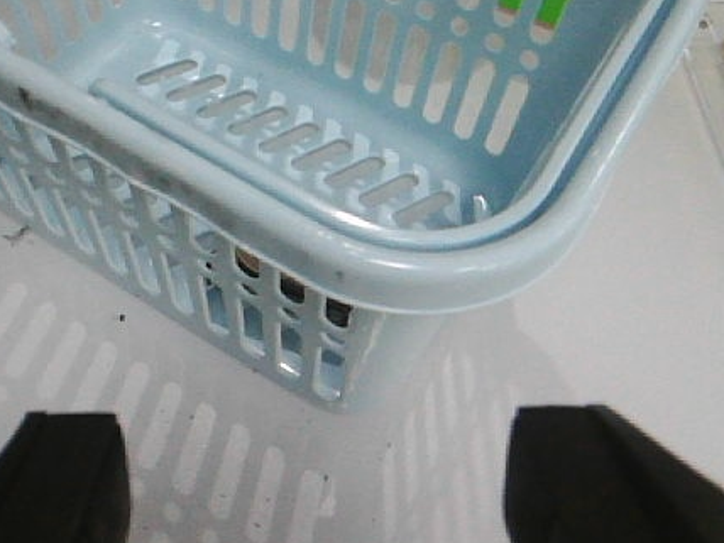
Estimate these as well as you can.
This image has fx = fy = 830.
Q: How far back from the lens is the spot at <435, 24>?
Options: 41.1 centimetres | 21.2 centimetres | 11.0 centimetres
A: 41.1 centimetres
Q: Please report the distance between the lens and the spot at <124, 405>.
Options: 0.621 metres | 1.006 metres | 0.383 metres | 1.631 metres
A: 0.383 metres
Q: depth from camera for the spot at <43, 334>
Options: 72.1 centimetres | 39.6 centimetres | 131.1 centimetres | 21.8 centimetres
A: 39.6 centimetres
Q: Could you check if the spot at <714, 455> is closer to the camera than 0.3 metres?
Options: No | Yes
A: No
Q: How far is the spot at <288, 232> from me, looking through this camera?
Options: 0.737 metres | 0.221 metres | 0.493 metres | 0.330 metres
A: 0.221 metres
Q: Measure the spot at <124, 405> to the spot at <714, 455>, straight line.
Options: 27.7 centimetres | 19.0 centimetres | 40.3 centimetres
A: 27.7 centimetres
